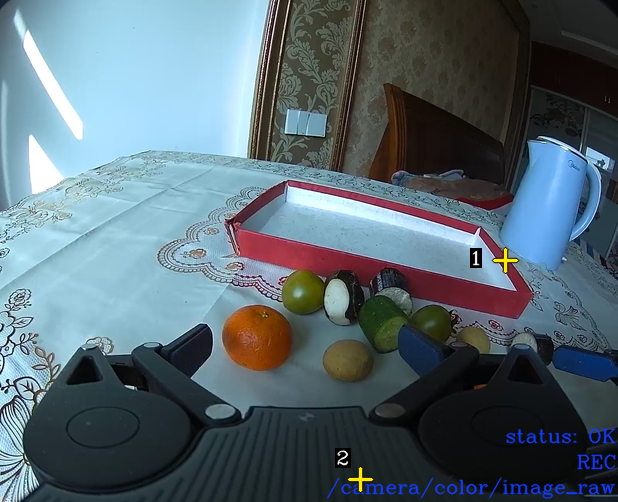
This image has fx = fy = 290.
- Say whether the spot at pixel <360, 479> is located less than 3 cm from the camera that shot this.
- no
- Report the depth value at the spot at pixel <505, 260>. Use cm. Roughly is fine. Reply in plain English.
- From the viewpoint of this photo, the spot at pixel <505, 260> is 31 cm away.
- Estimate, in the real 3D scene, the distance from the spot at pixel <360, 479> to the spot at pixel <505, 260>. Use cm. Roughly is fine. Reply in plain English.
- The distance separating the spot at pixel <360, 479> and the spot at pixel <505, 260> is roughly 36 cm.
